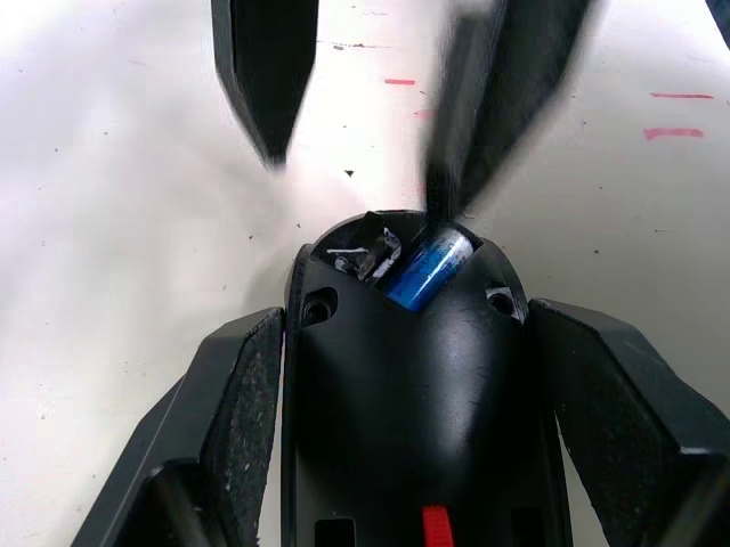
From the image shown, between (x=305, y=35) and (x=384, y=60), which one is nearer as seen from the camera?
(x=305, y=35)

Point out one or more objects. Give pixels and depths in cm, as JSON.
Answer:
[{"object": "battery", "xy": [429, 268], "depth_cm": 9.8}]

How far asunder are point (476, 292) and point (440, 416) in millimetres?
29

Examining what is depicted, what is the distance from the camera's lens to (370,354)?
0.088m

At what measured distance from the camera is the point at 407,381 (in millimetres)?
85

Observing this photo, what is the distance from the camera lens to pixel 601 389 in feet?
0.223

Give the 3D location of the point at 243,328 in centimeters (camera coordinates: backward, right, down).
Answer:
(-8.0, -2.2, 1.0)

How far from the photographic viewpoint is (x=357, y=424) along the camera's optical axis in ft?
0.270

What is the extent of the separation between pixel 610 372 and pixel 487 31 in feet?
0.180

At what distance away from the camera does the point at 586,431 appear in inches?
2.87

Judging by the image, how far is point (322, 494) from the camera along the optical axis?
0.257 feet

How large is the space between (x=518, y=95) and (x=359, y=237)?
4.5cm

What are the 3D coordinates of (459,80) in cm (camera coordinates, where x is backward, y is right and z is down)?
(-8.0, 1.7, -3.4)

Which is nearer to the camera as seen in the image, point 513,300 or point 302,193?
point 513,300

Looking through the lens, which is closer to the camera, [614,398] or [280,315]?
[614,398]

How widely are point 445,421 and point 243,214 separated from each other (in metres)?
0.093

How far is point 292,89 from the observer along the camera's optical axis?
0.107m

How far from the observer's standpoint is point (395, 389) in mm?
85
